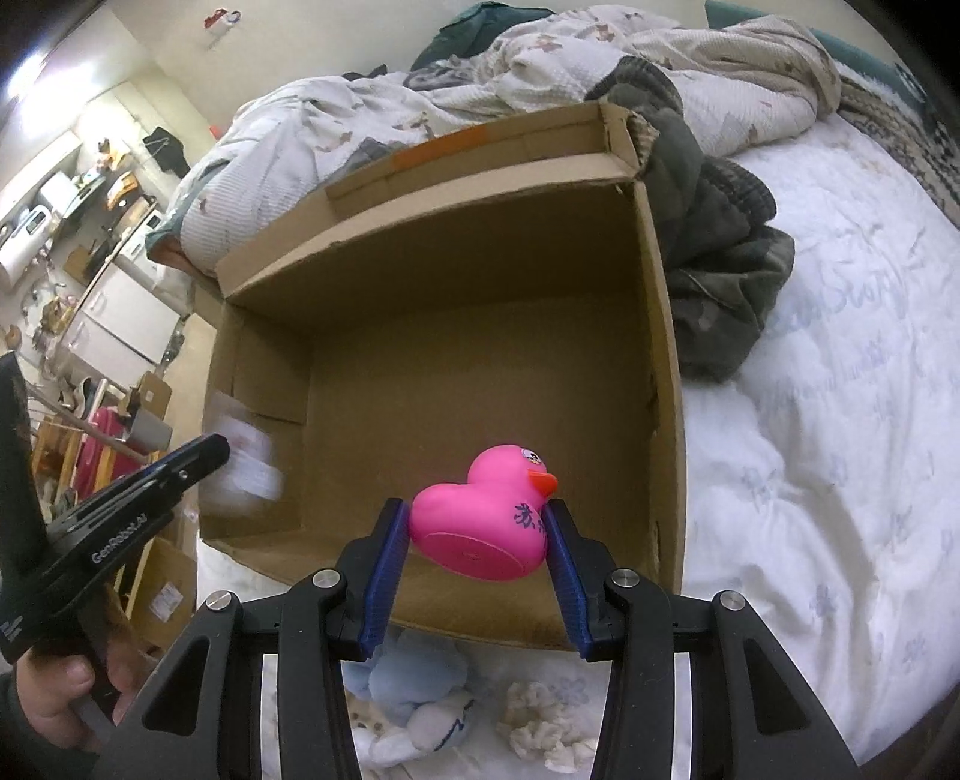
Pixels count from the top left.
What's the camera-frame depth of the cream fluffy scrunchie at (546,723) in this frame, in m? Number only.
0.144
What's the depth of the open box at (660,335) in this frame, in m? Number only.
0.122
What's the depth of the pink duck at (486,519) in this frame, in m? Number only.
0.100
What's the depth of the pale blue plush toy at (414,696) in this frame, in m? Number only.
0.148
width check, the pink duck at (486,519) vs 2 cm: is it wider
Yes.
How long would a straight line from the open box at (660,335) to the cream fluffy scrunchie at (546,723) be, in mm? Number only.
199
